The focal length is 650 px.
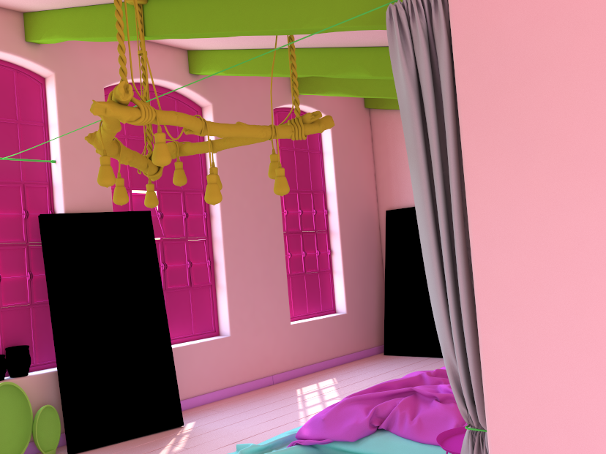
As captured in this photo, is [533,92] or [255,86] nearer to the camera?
[533,92]

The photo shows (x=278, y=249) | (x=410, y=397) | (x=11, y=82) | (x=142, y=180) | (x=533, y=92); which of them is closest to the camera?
(x=533, y=92)

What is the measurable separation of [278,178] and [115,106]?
3.99ft

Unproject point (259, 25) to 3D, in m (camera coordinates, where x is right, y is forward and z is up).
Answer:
(-0.27, 4.09, 1.26)

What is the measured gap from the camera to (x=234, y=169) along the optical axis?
8040 mm

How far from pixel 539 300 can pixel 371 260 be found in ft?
24.4

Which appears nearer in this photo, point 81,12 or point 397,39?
point 397,39

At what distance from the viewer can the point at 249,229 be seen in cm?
814

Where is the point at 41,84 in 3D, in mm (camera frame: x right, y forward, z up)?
(-2618, 6415, 1428)

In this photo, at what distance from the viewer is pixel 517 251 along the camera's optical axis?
2.71 m

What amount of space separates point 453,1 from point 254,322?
5.77 metres

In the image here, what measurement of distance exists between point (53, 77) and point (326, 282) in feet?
15.9

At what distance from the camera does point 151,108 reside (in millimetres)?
3340

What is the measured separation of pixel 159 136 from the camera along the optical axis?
3.33 metres

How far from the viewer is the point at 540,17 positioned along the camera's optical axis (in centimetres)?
263

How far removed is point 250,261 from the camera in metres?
8.11

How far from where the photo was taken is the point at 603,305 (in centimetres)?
249

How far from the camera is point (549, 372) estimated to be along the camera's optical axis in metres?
2.63

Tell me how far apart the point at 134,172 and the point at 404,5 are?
15.4 feet

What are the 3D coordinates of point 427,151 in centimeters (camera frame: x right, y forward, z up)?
(61, 322, 37)

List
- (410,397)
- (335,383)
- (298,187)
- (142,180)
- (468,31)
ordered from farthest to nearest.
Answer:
(298,187), (335,383), (142,180), (410,397), (468,31)

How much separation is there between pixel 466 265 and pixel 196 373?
16.4 feet

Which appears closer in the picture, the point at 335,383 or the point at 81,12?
the point at 81,12
